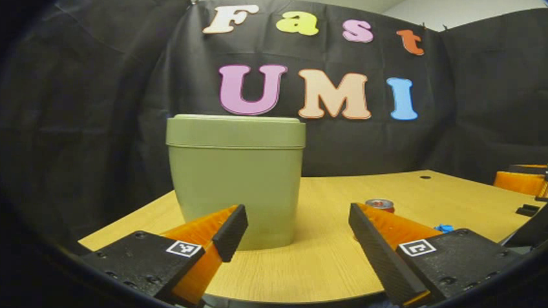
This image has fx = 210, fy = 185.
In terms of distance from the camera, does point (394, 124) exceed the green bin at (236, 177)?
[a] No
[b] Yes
b

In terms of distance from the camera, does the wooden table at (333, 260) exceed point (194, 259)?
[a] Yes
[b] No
a

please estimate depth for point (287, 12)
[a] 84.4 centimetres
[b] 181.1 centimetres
a

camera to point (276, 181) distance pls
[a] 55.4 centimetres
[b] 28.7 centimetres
b

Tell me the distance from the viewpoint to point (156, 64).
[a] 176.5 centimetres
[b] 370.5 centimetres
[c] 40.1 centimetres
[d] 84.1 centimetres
d

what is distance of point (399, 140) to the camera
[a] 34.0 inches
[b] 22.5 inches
a

